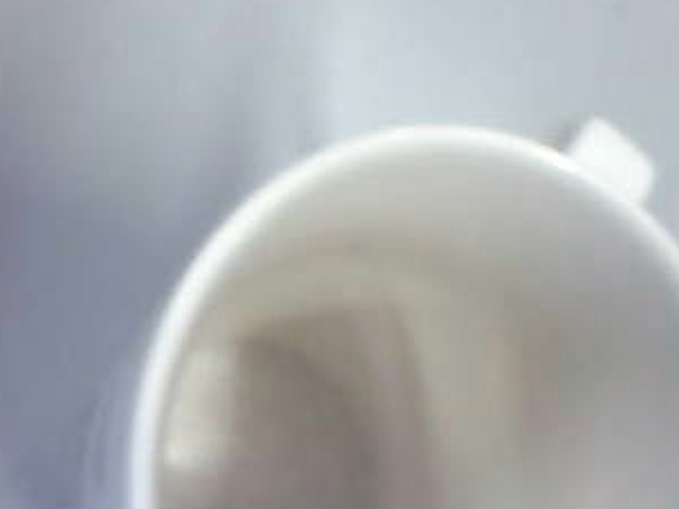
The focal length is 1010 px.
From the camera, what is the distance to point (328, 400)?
0.796ft

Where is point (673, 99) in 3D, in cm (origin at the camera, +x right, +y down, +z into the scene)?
(10.0, -4.7, 30.1)

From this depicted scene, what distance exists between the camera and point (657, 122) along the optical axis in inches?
11.68

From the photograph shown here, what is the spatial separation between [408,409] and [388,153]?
0.12m

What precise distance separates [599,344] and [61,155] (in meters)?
0.14

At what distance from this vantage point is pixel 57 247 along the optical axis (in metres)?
0.23

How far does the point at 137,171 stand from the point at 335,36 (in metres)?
0.07

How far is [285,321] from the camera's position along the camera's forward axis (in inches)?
9.53

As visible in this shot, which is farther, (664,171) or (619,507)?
(664,171)

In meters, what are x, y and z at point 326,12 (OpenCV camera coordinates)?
(-0.003, -0.064, 0.267)

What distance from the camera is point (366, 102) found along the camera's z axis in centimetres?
26.5

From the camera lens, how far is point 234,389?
0.24 metres

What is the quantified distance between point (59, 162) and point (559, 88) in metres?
0.14

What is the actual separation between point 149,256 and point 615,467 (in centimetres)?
12.1

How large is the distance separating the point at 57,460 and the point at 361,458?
6.9 cm

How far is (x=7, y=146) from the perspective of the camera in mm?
232

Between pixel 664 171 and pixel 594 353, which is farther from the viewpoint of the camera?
pixel 664 171

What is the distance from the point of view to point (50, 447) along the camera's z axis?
0.22 metres

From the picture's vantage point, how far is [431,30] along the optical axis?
27.7 cm

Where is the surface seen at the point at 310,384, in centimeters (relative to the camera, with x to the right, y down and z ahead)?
(-0.7, 3.1, 24.2)
